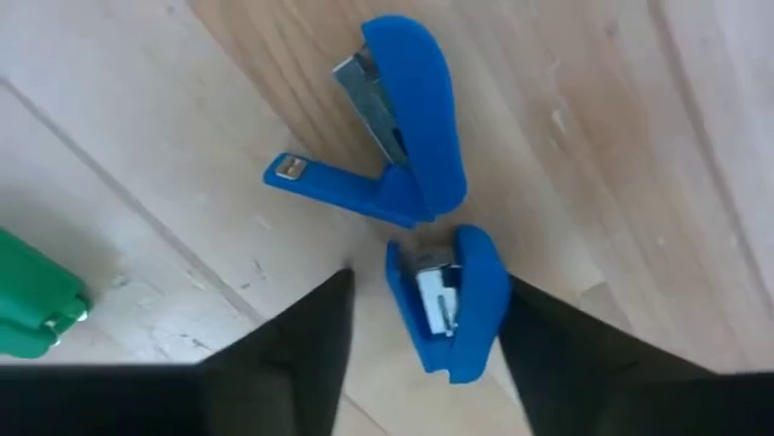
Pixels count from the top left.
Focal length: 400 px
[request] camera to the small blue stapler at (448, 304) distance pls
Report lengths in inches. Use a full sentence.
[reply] The range from the camera to the small blue stapler at (448, 304) is 3.6 inches.
